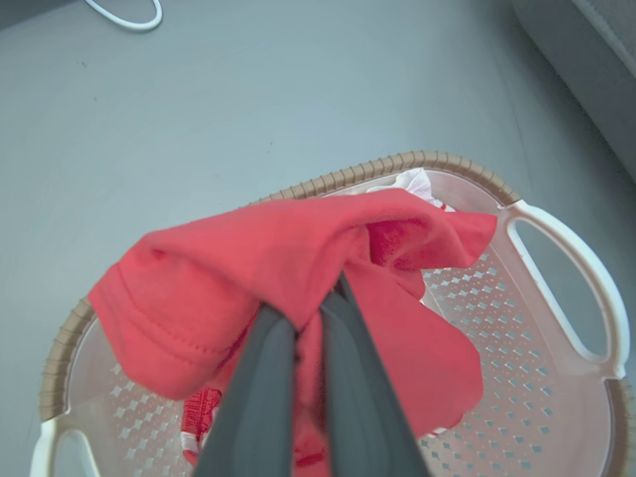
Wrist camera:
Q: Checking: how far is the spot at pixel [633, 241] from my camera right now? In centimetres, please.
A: 37.5 cm
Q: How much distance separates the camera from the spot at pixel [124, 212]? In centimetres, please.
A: 35.3 cm
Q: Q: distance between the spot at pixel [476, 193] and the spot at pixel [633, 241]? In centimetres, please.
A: 31.8 cm
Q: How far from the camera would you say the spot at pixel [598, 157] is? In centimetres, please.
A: 40.1 cm
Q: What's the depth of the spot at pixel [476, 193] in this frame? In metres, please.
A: 0.215 m
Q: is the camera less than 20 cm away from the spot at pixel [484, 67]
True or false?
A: false
